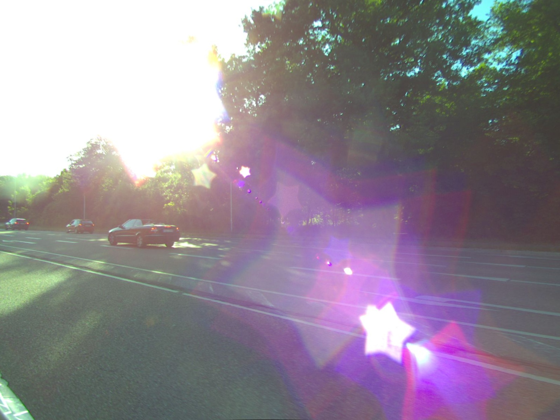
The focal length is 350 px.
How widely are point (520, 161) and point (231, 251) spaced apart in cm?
1569

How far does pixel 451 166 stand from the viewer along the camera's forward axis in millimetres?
21803

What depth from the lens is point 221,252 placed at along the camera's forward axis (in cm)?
1415

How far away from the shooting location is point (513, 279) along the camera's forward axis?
798cm

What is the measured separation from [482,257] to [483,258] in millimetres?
277

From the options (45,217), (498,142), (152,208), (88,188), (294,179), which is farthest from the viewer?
(45,217)

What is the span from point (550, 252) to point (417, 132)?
6896 mm

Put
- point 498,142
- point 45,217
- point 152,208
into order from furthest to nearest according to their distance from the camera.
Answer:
point 45,217
point 152,208
point 498,142

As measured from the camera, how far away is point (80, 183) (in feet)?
173

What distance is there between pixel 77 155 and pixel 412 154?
2203 inches

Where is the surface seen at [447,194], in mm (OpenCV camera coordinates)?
(8596, -805, 18215)

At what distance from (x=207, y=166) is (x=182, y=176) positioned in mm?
5318

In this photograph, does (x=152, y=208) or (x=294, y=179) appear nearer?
(x=294, y=179)

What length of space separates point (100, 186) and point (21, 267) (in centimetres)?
4809

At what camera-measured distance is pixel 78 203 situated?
184ft

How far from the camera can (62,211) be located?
5610 cm

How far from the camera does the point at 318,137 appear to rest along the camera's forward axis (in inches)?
592

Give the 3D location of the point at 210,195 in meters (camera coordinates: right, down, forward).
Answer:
(-7.20, -1.49, 35.75)

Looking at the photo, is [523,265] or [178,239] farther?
[178,239]

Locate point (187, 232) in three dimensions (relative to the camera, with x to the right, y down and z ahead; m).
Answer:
(-4.01, 0.94, 14.89)

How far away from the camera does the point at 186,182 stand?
1349 inches

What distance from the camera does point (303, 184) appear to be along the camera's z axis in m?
33.2

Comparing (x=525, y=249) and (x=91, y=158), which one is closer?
(x=525, y=249)
